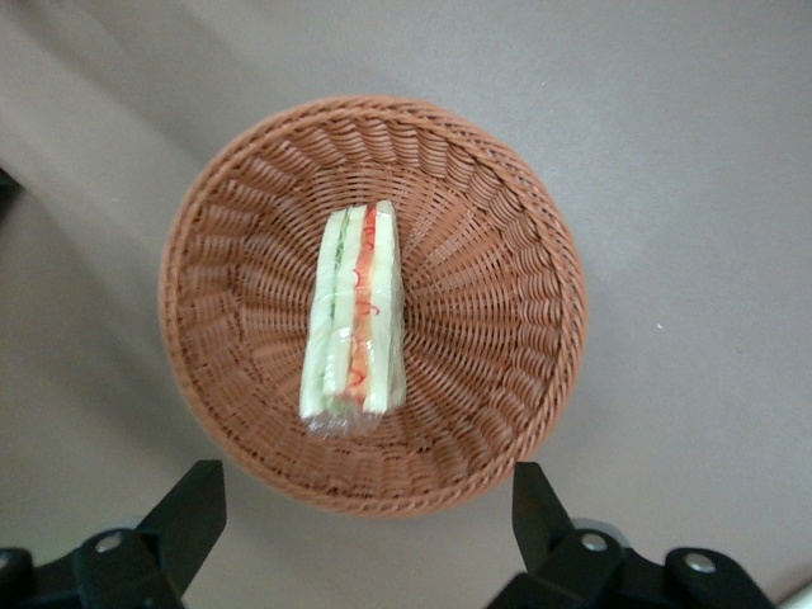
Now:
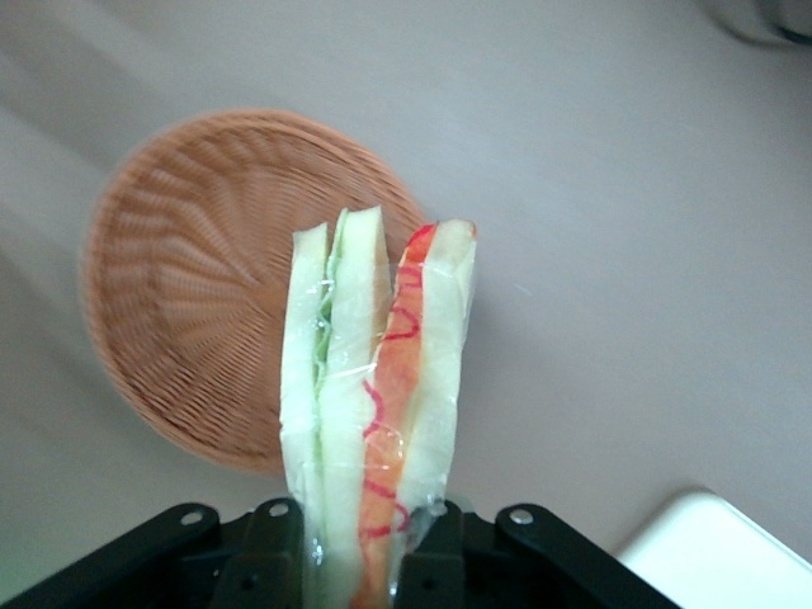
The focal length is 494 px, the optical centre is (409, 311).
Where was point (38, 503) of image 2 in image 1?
[87, 511]
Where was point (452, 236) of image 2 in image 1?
moved
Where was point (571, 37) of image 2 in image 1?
[761, 27]
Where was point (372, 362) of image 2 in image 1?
moved
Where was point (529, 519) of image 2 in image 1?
on the gripper
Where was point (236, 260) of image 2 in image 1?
hidden
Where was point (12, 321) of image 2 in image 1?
[74, 315]
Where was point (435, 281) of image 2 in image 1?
moved
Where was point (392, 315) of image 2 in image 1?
moved
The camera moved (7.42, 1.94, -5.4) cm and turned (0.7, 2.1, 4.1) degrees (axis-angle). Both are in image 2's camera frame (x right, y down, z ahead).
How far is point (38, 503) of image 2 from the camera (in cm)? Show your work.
Same point in image 1: (87, 511)
Lens distortion: small
Corrected for the turn = (87, 511) rotated by (-0.7, -2.1, -4.1) degrees = (75, 547)
Disparity in y = 547 - 503 = 44 px
Pixels from centre = 547 - 311 = 236 px
Depth = (focal length · move down - pixels from centre · move ahead) / disparity = (494 · 1.94 - 236 · (-5.4)) / 44 = (958.36 - (-1274.4)) / 44 = 2232.76 / 44 = 50.7 cm
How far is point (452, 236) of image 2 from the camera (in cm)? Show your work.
Same point in image 1: it moved, so can't triangulate
Depth ≈ 15.0 cm
